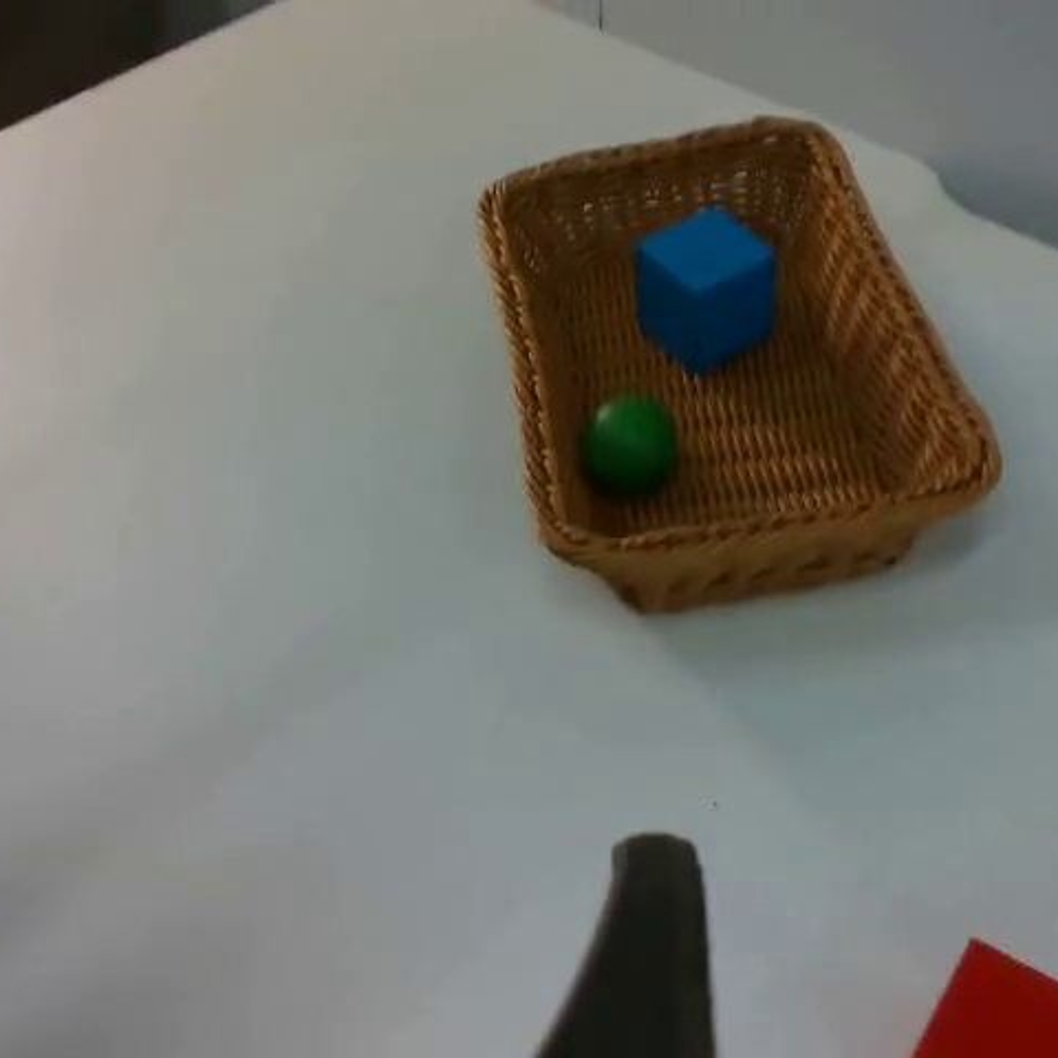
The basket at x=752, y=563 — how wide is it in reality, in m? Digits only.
0.19
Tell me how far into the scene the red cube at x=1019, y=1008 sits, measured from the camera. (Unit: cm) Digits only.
41
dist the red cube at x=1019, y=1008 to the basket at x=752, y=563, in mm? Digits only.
209
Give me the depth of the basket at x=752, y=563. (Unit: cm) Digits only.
56
